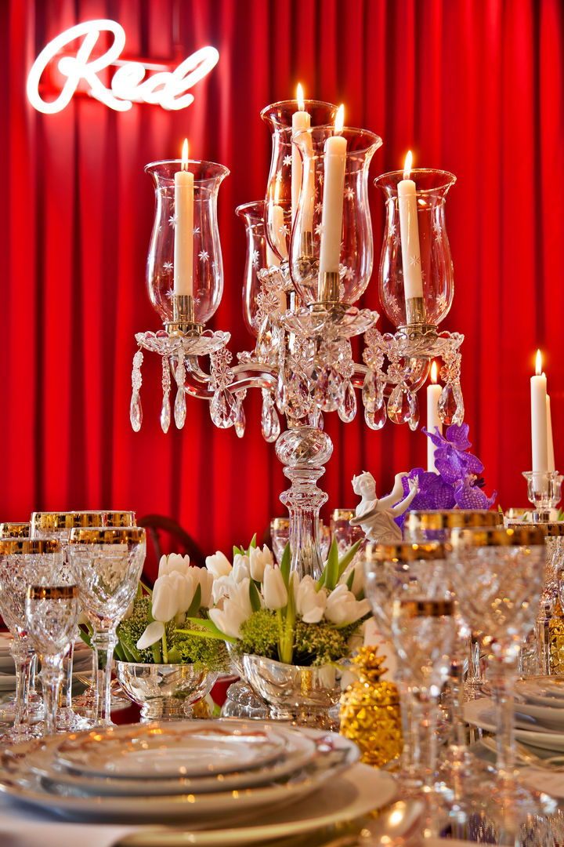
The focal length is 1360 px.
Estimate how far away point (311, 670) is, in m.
1.405
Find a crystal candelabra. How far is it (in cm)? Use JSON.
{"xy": [302, 304], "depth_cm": 169.8}
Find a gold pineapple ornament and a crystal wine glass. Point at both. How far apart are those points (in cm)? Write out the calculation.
Gold pineapple ornament: at (372, 710), depth ≈ 125.0 cm
Crystal wine glass: at (501, 625), depth ≈ 114.4 cm
Gap across the image ≈ 13.8 cm
Depth gap = 125.0 - 114.4 = 10.6 cm
Total distance = sqrt(gap across the image^2 + depth gap^2) = sqrt(13.8^2 + 10.6^2) = 17.4 cm
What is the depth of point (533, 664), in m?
1.680
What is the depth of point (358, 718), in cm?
125.3
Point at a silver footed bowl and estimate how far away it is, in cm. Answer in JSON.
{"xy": [295, 689], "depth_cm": 141.1}
